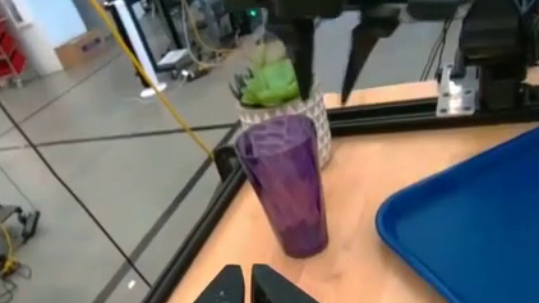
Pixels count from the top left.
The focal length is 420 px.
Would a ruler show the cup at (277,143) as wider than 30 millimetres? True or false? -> True
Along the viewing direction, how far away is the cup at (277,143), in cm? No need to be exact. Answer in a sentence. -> Relative to the camera, the cup at (277,143) sits at a depth of 48 centimetres.
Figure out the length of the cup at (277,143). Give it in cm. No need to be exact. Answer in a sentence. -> Physically, the cup at (277,143) is about 17 centimetres in length.
